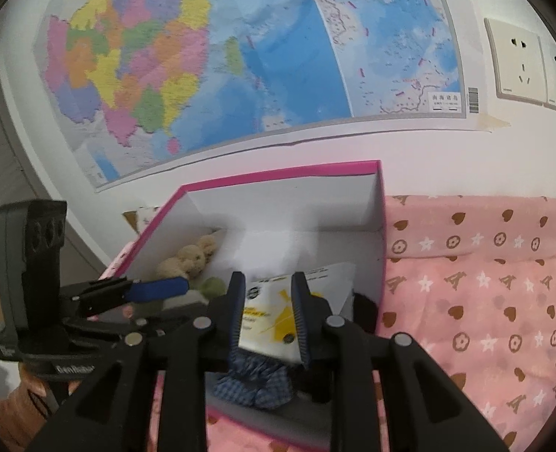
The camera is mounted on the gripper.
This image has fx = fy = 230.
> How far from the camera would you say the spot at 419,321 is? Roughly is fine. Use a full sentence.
The camera is separated from the spot at 419,321 by 18 cm.
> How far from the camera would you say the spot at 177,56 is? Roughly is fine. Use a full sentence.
The camera is separated from the spot at 177,56 by 21 cm.
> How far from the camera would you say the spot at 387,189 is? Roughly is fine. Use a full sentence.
The camera is separated from the spot at 387,189 by 26 cm.
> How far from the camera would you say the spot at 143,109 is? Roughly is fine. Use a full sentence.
The camera is separated from the spot at 143,109 by 29 cm.
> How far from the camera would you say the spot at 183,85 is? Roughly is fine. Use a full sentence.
The camera is separated from the spot at 183,85 by 24 cm.
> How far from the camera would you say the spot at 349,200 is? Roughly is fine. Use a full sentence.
The camera is separated from the spot at 349,200 by 25 cm.
